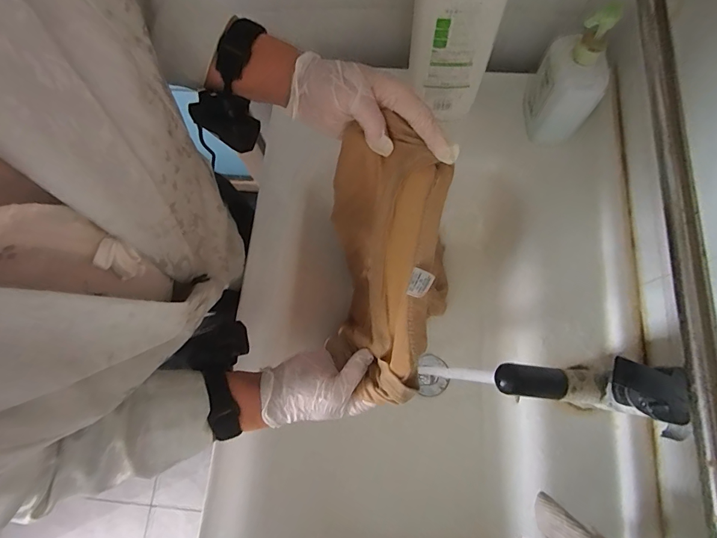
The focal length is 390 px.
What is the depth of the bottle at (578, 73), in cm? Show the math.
Edges: (615, 2), (537, 143)
Actual size ≈ 19.5 cm
Size in pixels = √((615 − 537)² + (143 − 2)²) = 161 px
Depth = focal length × actual size ÷ size in pixels = 390 × 19.5 ÷ 161 = 47.2 cm
